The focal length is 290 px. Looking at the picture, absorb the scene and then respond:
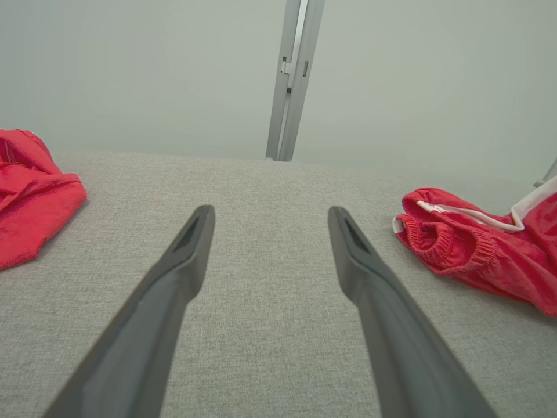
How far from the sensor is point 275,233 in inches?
11.89

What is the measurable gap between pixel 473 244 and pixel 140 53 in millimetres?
709

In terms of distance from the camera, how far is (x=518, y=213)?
0.315m

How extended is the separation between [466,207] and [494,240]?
0.230 feet

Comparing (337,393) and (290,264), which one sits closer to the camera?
(337,393)

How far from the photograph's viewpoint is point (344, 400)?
18.8 cm

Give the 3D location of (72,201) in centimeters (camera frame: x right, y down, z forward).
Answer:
(-20.7, -0.8, 26.9)

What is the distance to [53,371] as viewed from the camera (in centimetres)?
16.5

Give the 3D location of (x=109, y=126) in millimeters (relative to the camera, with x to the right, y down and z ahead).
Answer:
(-428, -210, 678)

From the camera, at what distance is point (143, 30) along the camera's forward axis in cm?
58.0

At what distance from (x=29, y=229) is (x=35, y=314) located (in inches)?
3.10

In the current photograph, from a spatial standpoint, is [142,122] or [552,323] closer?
[552,323]

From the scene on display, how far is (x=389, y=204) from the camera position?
39.4 cm

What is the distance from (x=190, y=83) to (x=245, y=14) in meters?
0.197

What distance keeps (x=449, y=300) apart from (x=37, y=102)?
34.50 inches

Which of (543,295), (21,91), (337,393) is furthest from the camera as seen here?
(21,91)

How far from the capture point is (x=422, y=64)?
0.721m

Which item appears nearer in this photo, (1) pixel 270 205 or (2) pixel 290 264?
(2) pixel 290 264

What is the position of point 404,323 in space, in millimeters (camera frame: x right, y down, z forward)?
(29, 26, 67)

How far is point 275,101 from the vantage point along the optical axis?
0.719 meters

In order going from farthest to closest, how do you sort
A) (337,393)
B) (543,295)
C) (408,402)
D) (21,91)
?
(21,91), (543,295), (337,393), (408,402)

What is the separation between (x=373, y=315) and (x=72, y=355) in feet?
0.654

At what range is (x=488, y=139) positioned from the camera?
88.2 cm
